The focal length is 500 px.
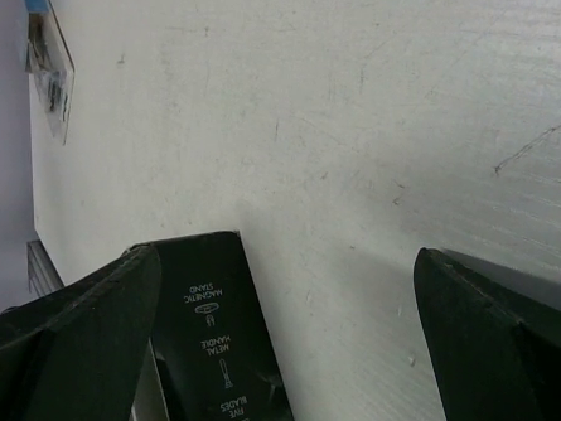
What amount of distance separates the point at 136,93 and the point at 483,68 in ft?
0.873

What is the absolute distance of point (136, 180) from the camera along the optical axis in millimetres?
357

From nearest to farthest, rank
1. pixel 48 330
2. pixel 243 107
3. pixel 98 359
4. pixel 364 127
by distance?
pixel 48 330 < pixel 98 359 < pixel 364 127 < pixel 243 107

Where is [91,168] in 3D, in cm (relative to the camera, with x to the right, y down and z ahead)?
(-17.3, -3.9, 45.5)

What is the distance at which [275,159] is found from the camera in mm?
211

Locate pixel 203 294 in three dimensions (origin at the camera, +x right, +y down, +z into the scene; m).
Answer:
(-0.034, 0.036, 0.220)

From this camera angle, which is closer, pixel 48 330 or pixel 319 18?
pixel 48 330

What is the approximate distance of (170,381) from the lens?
199 mm

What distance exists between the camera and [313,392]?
0.675 ft

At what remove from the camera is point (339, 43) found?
6.74 inches

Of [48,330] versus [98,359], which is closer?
[48,330]

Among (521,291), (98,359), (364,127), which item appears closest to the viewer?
(98,359)

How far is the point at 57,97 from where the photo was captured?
20.75 inches

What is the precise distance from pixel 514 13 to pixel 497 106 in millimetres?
23

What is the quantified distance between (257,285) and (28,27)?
0.478 m

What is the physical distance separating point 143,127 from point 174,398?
198mm

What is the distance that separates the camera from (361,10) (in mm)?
161

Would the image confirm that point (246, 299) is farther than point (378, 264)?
Yes

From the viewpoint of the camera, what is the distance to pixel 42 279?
712 millimetres

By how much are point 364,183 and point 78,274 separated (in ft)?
1.471

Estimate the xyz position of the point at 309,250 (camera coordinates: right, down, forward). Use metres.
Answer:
(0.012, 0.016, 0.198)

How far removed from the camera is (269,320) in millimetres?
228

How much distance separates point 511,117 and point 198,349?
0.491 ft
